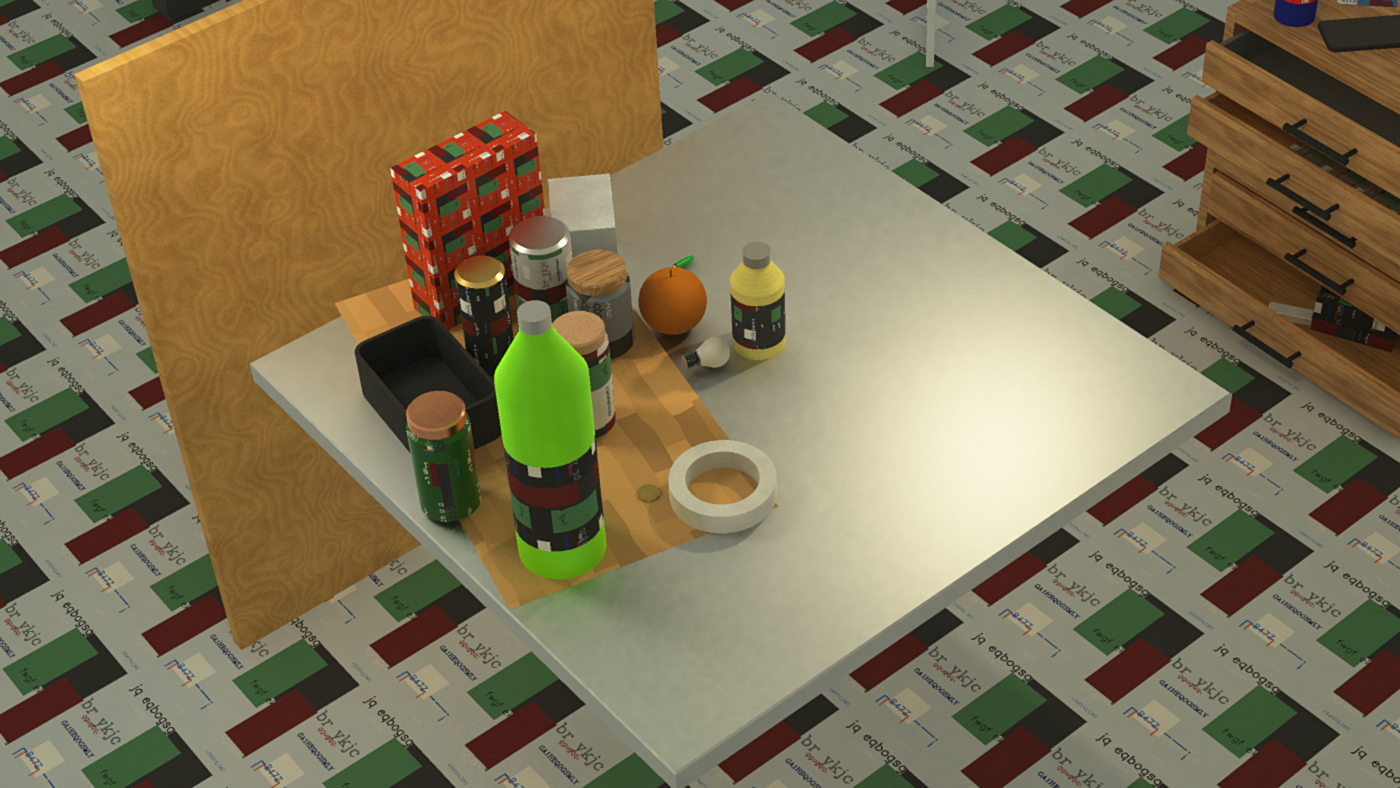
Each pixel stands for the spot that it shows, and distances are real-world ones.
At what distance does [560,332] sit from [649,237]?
13.92 inches

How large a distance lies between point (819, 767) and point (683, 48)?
65.40 inches

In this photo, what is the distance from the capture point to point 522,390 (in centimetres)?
202.4

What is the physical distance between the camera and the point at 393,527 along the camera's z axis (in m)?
3.125

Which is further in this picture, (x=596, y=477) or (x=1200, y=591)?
(x=1200, y=591)

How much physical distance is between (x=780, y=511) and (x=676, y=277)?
31.6cm

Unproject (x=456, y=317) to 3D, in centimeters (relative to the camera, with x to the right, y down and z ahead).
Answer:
(-27.0, -8.5, 246.2)

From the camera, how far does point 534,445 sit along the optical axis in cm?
206.0

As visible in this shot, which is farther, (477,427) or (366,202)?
(366,202)

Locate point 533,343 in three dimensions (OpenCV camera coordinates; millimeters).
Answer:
(-151, -46, 2010)

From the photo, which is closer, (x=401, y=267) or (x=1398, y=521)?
(x=401, y=267)

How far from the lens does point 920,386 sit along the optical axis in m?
2.367

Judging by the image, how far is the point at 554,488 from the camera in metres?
2.098

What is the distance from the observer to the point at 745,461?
7.448 ft

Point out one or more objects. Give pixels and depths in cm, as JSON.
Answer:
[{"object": "bottle", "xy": [758, 304], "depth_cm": 235.4}]

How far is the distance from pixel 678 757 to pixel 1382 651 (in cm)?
133.1

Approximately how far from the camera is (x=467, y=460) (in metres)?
2.201

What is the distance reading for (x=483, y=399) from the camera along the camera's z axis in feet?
7.523
